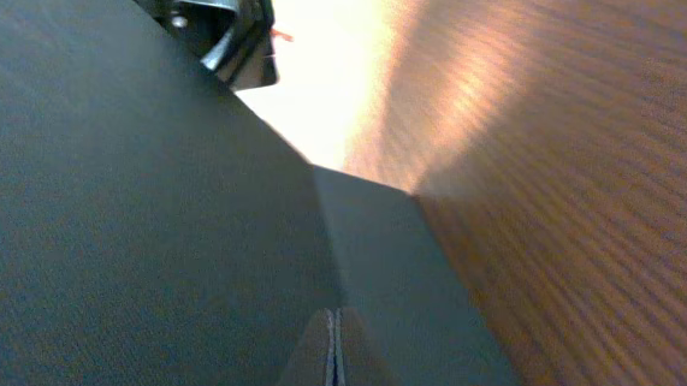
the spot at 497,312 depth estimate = 20 centimetres.
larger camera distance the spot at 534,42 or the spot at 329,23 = The spot at 329,23.
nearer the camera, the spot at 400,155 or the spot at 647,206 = The spot at 647,206.
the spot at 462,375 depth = 16 centimetres.
